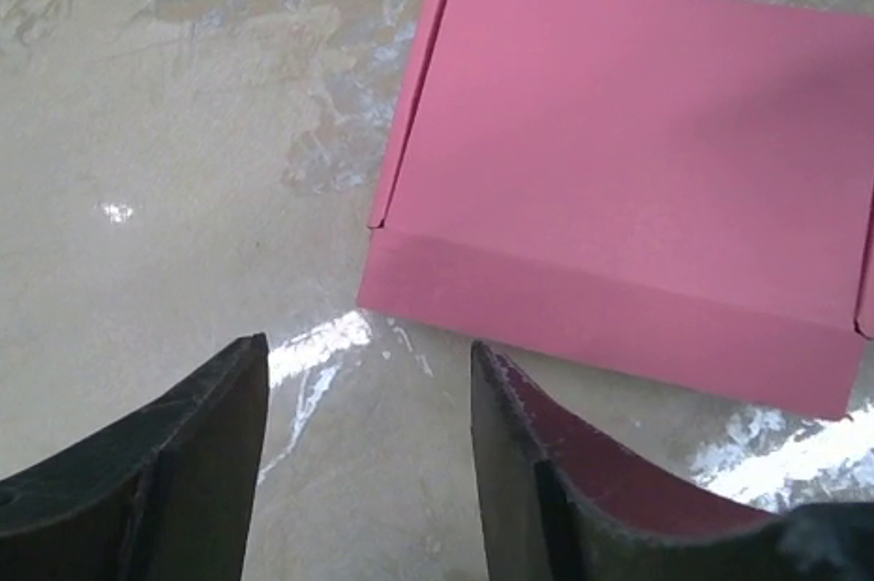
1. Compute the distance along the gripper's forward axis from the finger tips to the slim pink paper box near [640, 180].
5.4 centimetres
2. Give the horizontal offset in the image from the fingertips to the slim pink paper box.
6.8 centimetres to the right
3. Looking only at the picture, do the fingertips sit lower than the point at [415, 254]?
yes
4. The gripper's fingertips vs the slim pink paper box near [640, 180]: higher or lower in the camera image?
lower
